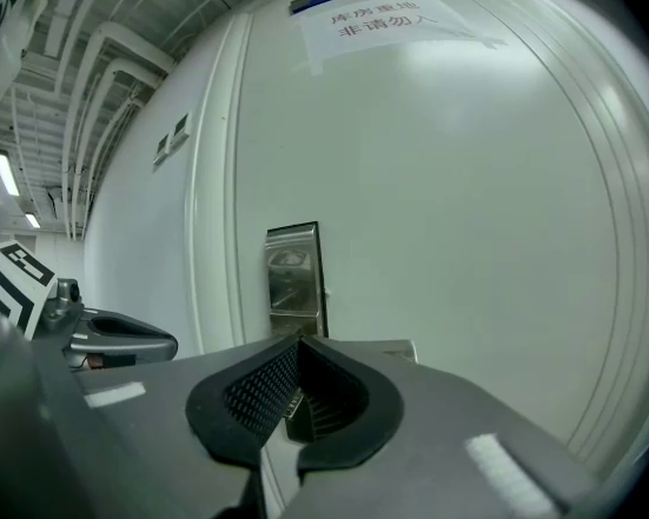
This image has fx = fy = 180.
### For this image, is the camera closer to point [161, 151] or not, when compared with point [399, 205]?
no

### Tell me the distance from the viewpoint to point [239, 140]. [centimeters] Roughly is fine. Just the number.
24

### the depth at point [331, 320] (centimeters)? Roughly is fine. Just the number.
19

